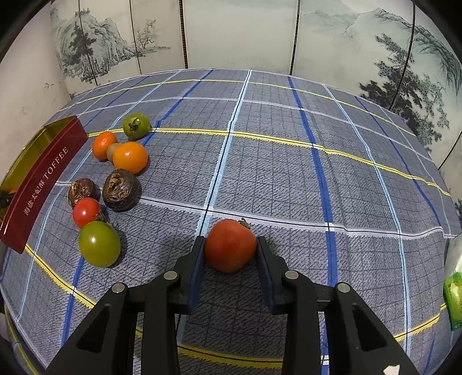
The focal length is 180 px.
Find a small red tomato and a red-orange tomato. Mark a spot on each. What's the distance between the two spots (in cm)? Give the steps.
Small red tomato: at (87, 210), depth ≈ 11.6 cm
Red-orange tomato: at (230, 244), depth ≈ 10.0 cm
Offset in the image plane ≈ 12.3 cm
Depth offset = 11.6 − 10.0 = 1.6 cm
Straight-line distance = √(offset in the image plane² + depth offset²) = √(12.3² + 1.6²) = 12.4 cm
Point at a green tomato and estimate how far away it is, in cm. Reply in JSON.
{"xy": [98, 240], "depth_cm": 9.5}
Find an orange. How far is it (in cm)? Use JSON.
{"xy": [130, 155], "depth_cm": 15.1}
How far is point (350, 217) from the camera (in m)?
0.138
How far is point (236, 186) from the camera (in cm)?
15.9
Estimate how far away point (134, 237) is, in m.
0.129
